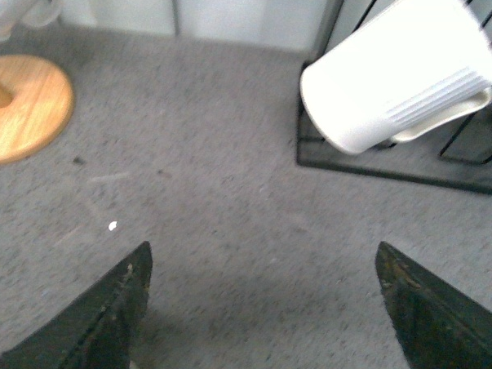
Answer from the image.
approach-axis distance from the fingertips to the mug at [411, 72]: 12 centimeters
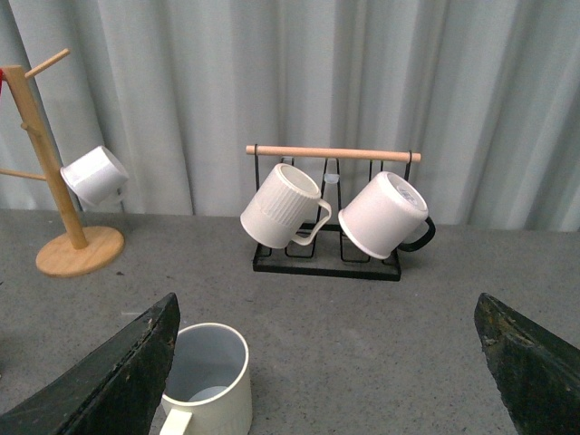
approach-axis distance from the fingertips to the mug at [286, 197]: 35 centimeters
